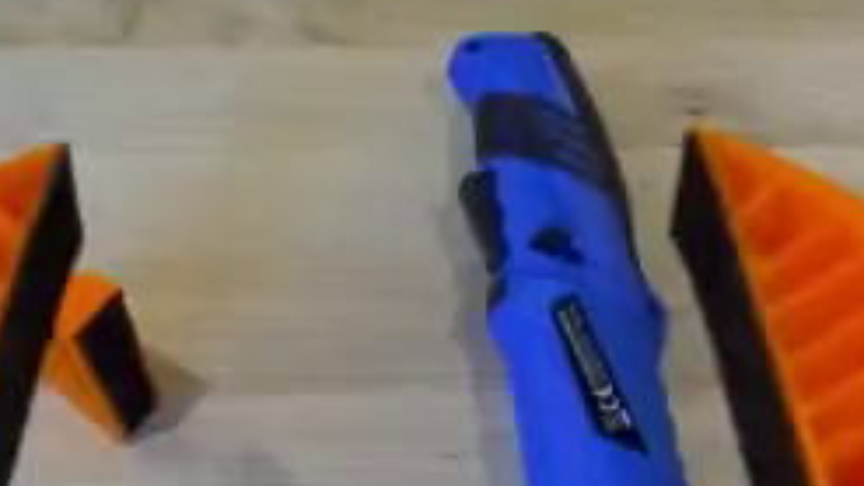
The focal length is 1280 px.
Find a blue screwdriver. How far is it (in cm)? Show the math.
Location: (575, 316)
Endpoints: (512, 401), (658, 367)
Size in the image = sqrt((658 - 512)^2 + (401 - 367)^2) = 150 px
Physical size ≈ 4.5 cm
Depth = focal length * physical size / size in the image = 1280 * 4.5 / 150 = 38.4 cm
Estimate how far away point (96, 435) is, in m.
0.41
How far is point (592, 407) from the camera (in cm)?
36.8
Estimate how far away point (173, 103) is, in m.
0.47
